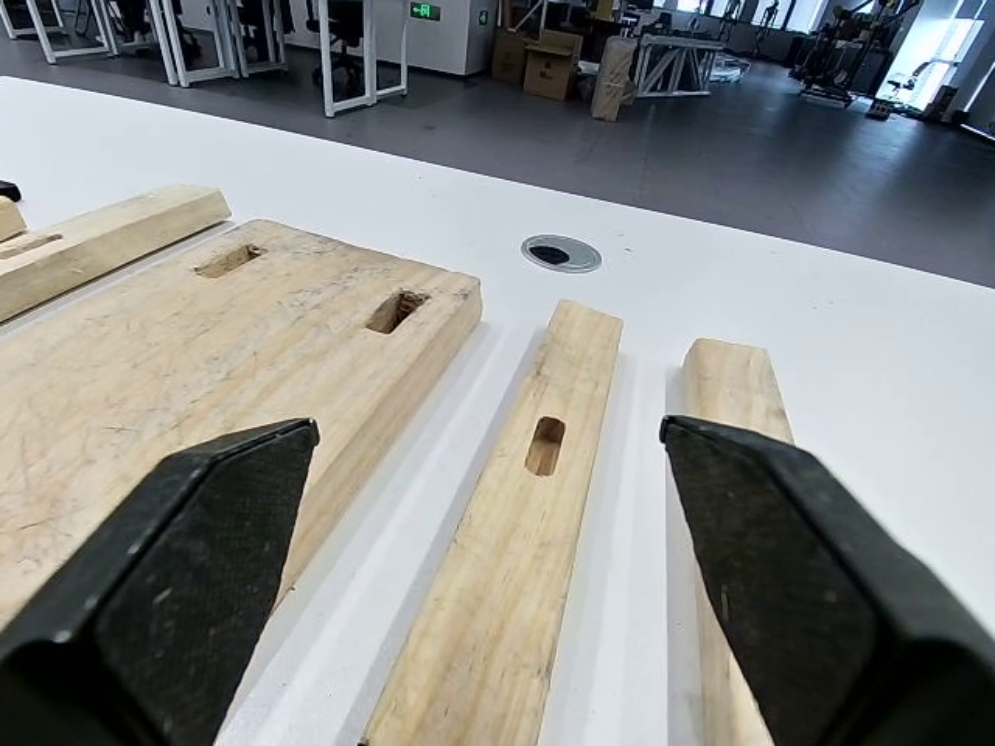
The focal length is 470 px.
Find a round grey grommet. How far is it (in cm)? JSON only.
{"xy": [554, 252], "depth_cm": 34.2}
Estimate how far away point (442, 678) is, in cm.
10.8
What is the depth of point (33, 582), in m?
0.11
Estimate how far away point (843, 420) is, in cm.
23.5
